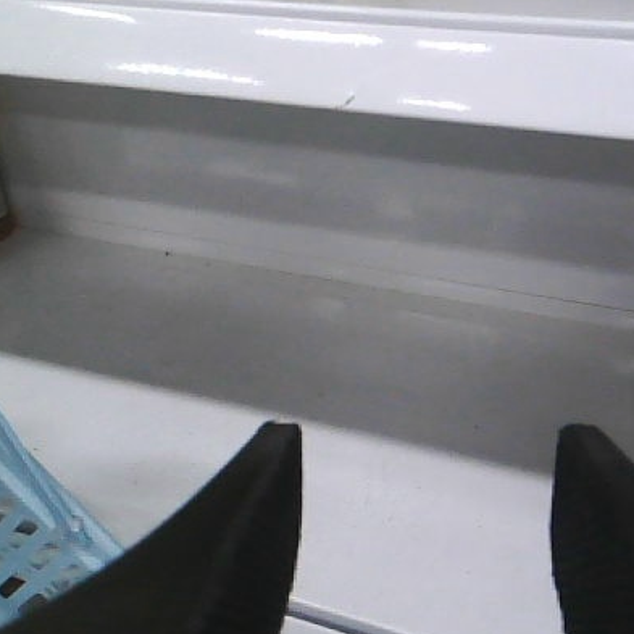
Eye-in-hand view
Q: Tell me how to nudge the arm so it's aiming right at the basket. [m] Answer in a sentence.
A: Move the gripper 0.216 meters to the left and 0.204 meters down.
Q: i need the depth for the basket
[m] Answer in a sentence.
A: The basket sits about 0.416 meters away.
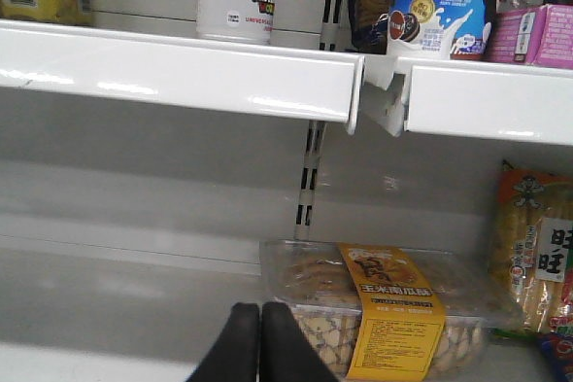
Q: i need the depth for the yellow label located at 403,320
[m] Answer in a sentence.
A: The yellow label located at 403,320 sits about 0.418 meters away.
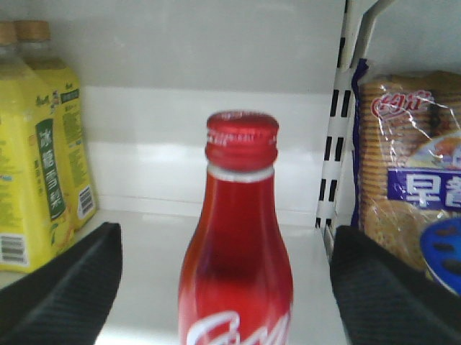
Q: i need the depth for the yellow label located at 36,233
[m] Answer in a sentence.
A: The yellow label located at 36,233 sits about 0.313 meters away.
